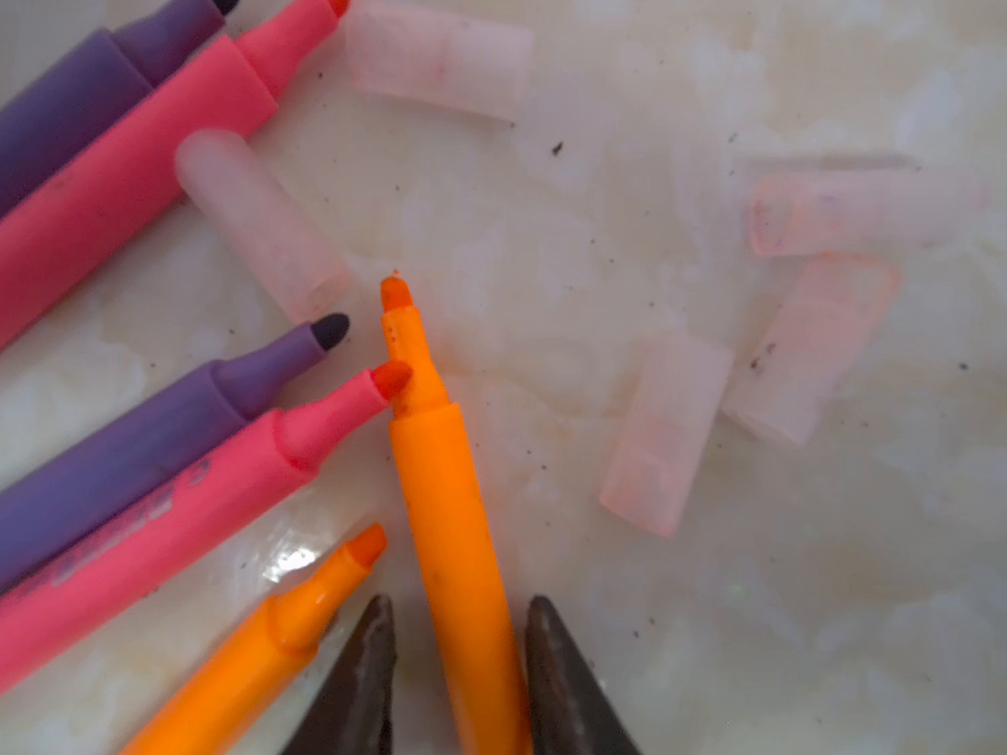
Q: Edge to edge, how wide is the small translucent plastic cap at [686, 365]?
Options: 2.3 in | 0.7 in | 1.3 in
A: 0.7 in
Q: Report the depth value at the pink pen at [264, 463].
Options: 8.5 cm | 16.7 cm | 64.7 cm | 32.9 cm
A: 8.5 cm
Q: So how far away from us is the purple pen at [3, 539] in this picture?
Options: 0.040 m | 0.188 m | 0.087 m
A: 0.087 m
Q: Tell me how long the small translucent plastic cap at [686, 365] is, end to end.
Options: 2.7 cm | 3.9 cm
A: 3.9 cm
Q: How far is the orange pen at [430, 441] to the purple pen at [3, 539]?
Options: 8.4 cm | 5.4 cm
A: 8.4 cm
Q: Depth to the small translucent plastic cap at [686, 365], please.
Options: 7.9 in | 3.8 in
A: 3.8 in
